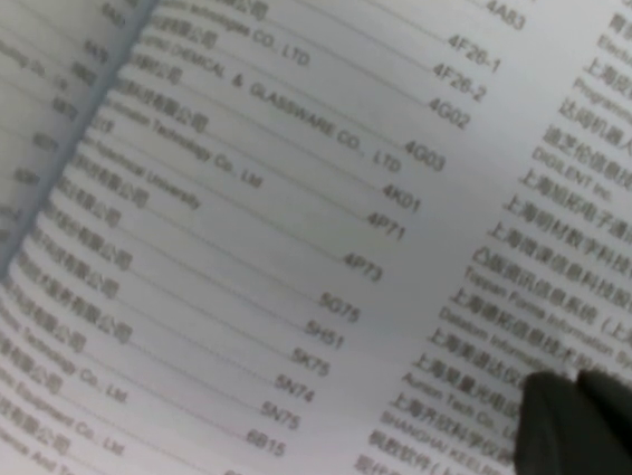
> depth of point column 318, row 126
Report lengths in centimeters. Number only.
12.7
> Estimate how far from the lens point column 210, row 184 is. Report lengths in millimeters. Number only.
129
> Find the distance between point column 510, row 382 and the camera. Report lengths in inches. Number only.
5.0
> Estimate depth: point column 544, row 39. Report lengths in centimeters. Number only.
12.8
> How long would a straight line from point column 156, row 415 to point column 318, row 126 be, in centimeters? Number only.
6.2
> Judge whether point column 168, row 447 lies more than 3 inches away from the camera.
yes
